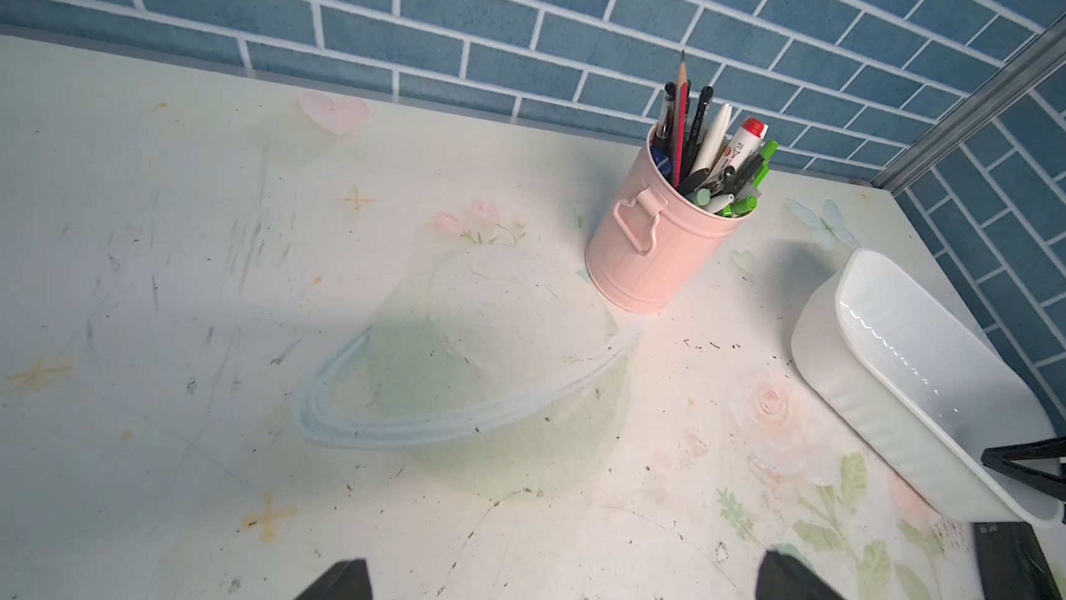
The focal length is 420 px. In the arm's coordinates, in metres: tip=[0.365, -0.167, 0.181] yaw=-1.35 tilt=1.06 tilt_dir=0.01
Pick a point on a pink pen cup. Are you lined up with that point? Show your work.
Pink pen cup: pixel (656, 237)
Spot straight below the gripper: (454, 587)
Gap right in the image: about 0.105 m
Gap up in the image: about 0.202 m
Image right, in the arm's axes = (cos(yaw), sin(yaw)) = (cos(-1.35), sin(-1.35)) = (0.219, -0.976)
Image up, in the arm's axes = (-sin(yaw), cos(yaw)) = (0.976, 0.219)
Move = gap right * image right + gap up * image up = 0.105 * (0.219, -0.976) + 0.202 * (0.976, 0.219) = (0.220, -0.058) m
Goal = tip + move = (0.365, -0.167) + (0.220, -0.058) = (0.585, -0.225) m
Length of the move = sqrt(0.220^2 + (-0.058)^2) = 0.228 m
Lined up (within 0.02 m)? 0.228 >= 0.02, so no
